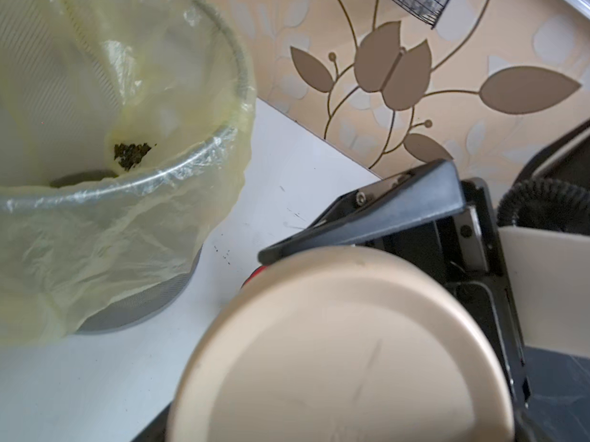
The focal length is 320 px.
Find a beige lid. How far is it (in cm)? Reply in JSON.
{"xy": [342, 403], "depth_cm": 7.3}
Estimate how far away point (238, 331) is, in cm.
7.0
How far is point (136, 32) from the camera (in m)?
0.297
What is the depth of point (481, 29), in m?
0.522
